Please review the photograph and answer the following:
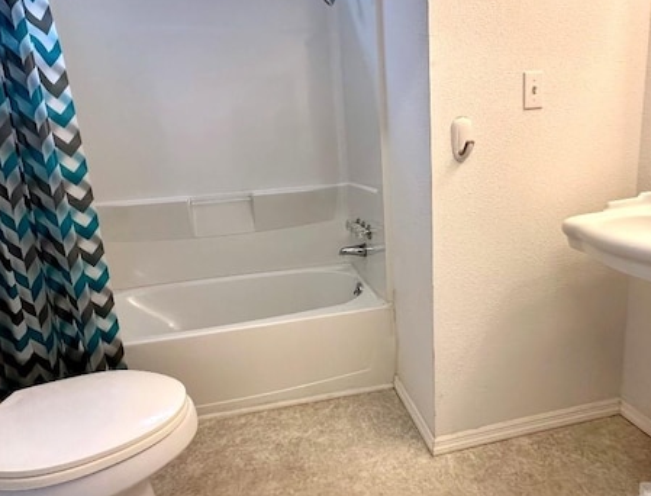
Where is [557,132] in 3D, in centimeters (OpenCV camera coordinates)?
(71, -36, 125)

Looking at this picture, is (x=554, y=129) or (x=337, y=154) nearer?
(x=554, y=129)

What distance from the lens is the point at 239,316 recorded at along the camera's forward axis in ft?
7.16

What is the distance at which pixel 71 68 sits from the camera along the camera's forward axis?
189 centimetres

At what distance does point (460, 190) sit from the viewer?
1231mm

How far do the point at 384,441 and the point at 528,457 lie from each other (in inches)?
18.4

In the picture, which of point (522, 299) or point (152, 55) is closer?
point (522, 299)

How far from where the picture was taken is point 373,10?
1.48m

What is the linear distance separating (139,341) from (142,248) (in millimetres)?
681

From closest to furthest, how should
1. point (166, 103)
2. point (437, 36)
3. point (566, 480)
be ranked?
1. point (437, 36)
2. point (566, 480)
3. point (166, 103)

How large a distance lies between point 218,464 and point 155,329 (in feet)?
2.46

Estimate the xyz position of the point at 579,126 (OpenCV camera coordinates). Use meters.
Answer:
(0.78, -0.38, 1.26)

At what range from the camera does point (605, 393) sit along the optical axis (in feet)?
5.15

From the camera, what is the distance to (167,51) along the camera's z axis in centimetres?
195

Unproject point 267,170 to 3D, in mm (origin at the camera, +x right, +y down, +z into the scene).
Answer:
(-311, -422, 2201)

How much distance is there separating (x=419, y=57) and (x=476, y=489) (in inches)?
51.2

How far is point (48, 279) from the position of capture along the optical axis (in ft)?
4.46

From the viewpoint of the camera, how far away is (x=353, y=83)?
1.93 meters

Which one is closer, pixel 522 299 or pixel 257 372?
pixel 522 299

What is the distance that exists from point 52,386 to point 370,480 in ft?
3.19

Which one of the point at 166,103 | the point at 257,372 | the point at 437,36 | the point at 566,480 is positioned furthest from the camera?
the point at 166,103

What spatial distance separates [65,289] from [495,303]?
1.39 m

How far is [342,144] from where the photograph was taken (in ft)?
7.37
